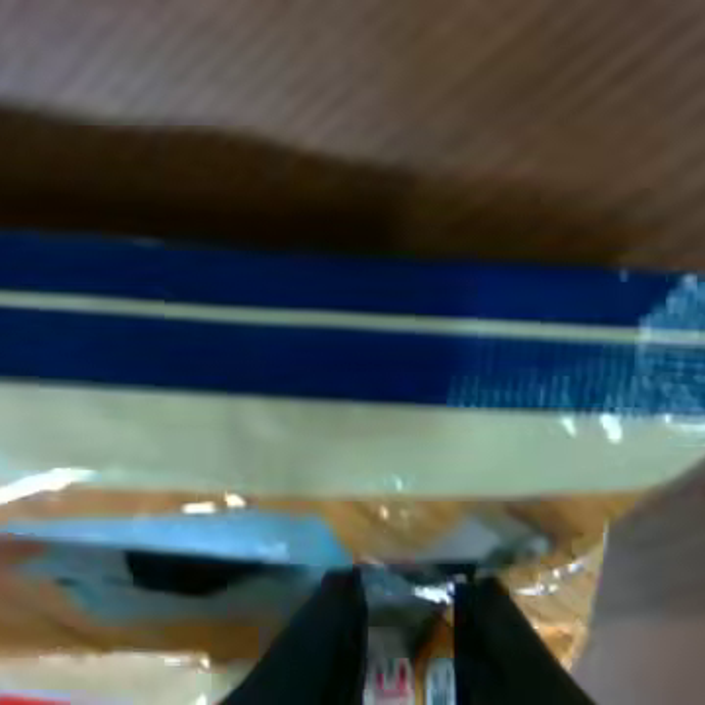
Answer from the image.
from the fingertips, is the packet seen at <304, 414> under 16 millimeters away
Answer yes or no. No
